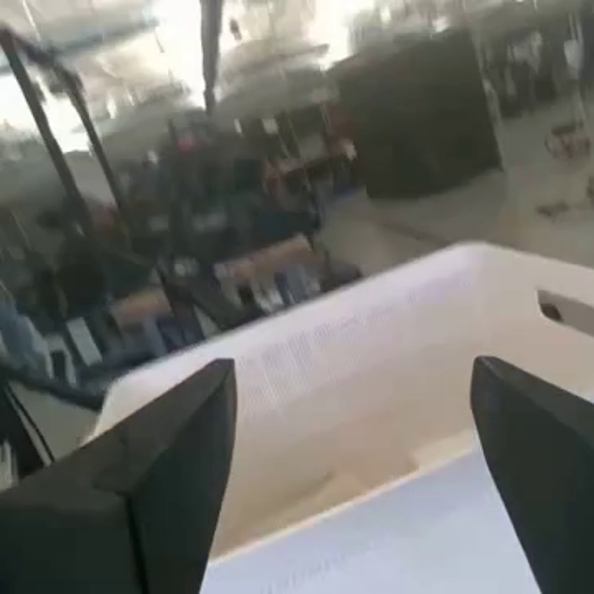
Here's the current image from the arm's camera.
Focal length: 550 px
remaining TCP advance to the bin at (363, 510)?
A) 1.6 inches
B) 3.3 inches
B
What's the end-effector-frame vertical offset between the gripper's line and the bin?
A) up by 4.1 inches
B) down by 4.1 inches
B
